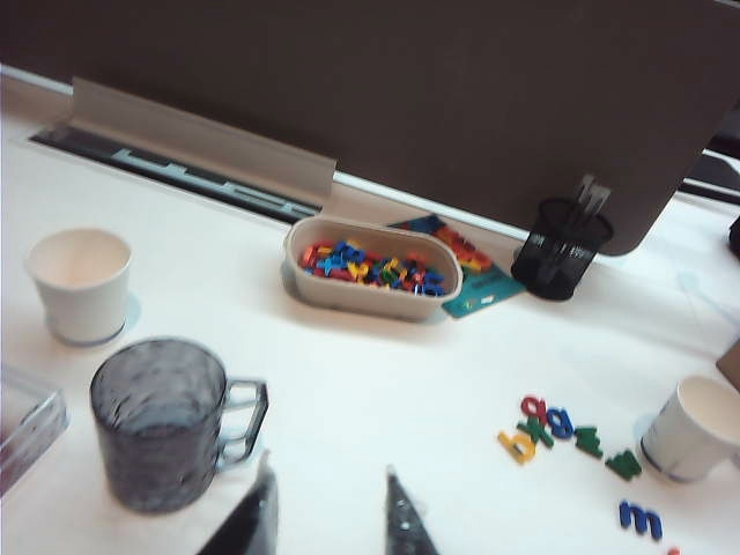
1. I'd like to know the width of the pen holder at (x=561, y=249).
It measures about 3.0 inches.
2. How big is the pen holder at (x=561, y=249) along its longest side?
Probably 4.5 inches.
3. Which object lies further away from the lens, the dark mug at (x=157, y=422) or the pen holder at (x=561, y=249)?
Farther: the pen holder
